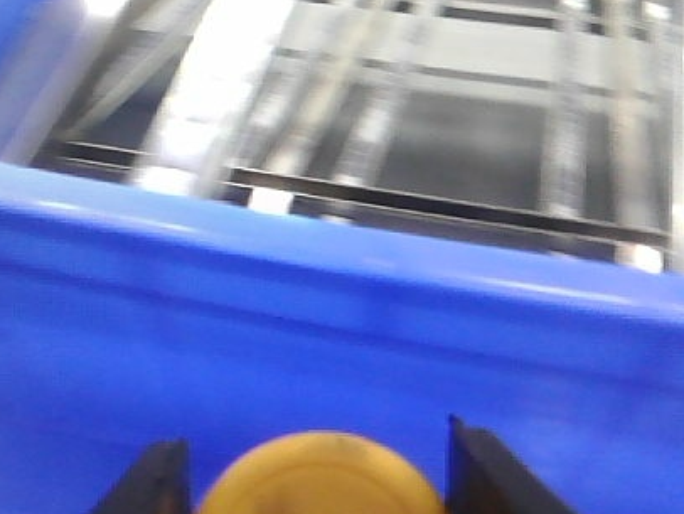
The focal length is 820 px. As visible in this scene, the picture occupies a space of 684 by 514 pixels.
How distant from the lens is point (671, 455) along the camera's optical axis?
240 millimetres

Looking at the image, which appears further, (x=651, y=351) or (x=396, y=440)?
(x=396, y=440)

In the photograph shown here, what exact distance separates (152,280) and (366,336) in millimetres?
62

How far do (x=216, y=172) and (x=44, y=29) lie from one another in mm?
160

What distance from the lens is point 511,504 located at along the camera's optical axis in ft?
0.298

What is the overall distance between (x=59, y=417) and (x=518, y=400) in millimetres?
189

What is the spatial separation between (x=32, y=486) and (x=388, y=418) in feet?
0.505

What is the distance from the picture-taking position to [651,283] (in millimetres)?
199

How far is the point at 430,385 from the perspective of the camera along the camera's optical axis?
23.8 cm

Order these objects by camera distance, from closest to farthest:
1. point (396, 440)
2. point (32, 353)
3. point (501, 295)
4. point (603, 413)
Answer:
point (501, 295) < point (603, 413) < point (396, 440) < point (32, 353)

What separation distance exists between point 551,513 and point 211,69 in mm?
433

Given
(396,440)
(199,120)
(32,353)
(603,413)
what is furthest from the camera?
(199,120)

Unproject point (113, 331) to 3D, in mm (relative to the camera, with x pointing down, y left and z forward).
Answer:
(24, 73, 262)

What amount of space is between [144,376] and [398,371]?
0.098 meters

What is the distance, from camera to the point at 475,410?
24.3 cm

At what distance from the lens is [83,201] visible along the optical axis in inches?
8.57

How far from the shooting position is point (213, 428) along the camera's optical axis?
0.301 m

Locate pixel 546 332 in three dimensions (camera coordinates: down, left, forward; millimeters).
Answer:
(19, -51, 206)

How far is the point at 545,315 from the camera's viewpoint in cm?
20.1

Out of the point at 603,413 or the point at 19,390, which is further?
the point at 19,390

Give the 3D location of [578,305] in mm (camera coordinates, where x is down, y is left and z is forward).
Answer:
(12, -55, 196)

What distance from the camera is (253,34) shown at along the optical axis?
0.516m
